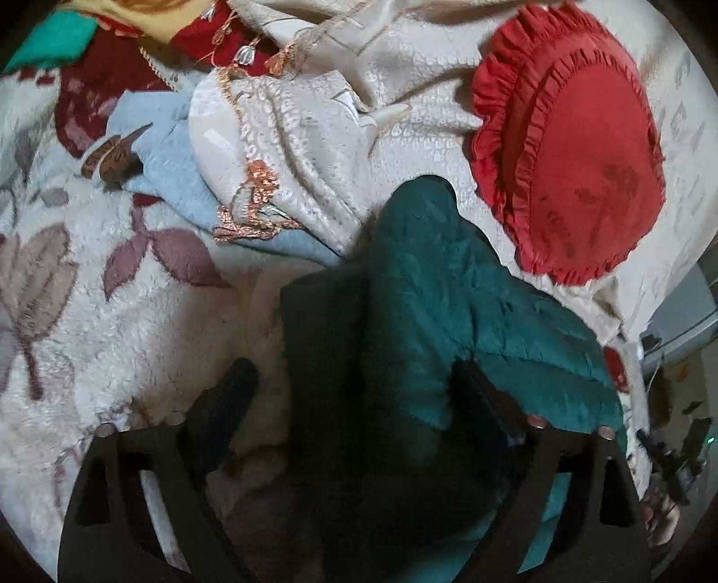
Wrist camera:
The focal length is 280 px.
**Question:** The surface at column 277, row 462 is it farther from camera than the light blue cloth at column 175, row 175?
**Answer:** Nope.

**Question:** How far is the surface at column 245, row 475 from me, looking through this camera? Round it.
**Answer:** 3 in.

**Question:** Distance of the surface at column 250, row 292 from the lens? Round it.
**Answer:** Looks like 5 in.

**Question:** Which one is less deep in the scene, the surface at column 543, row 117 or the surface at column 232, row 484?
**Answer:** Going with the surface at column 232, row 484.

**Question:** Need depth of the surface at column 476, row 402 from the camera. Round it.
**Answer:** Its depth is about 3 in.

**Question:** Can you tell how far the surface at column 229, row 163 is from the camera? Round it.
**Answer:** That's 5 in.

